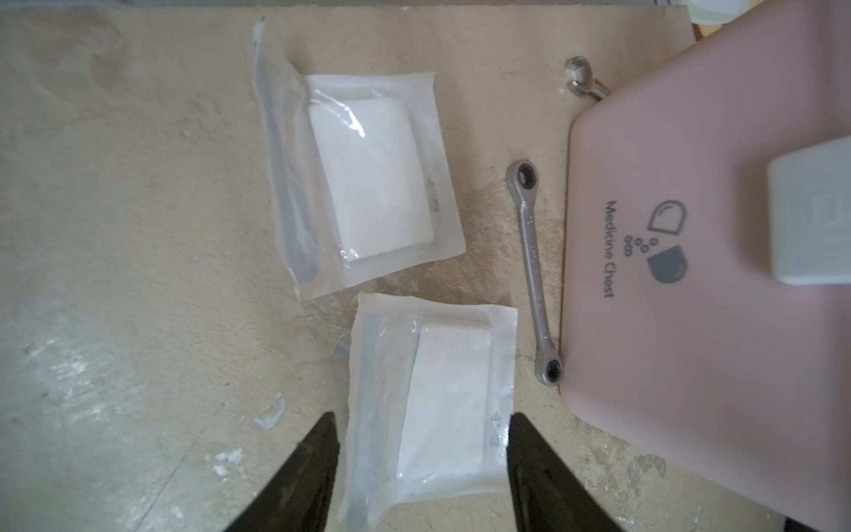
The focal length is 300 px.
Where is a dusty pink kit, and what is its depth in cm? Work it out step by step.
Position in the image: (690, 300)
Edges: (705, 40), (705, 476)
Size in pixels = 476 - 40 = 436 px
Physical size ≈ 19.4 cm
Distance = focal length × physical size / size in pixels = 300 × 19.4 / 436 = 13.3 cm
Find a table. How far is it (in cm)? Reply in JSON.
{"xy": [138, 275], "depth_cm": 11.5}
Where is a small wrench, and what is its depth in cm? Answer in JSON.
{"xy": [535, 258], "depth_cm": 19.8}
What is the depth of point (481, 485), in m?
0.174
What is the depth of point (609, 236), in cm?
18.1
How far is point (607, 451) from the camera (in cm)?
22.3
